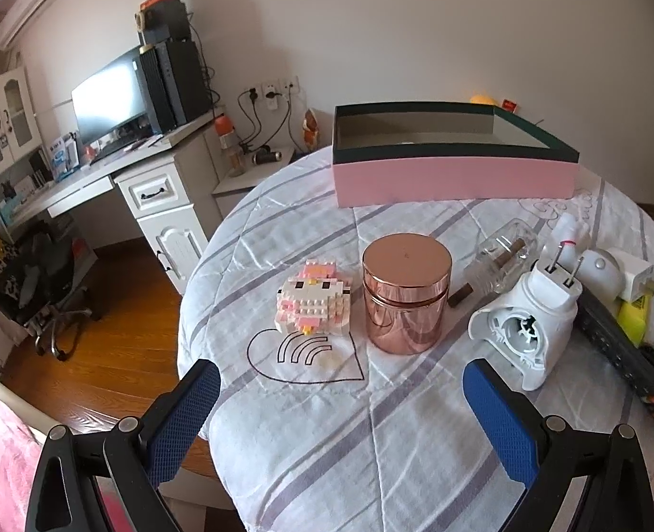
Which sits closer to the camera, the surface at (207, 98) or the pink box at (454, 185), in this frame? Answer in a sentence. The pink box at (454, 185) is in front.
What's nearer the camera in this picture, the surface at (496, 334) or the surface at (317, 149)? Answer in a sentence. The surface at (496, 334) sits closer.
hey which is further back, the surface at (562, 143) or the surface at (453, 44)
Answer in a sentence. That's the surface at (453, 44).
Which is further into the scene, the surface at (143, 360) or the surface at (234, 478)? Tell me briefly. The surface at (143, 360).
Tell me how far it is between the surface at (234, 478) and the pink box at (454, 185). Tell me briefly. Roughly 11.5 in in a straight line.
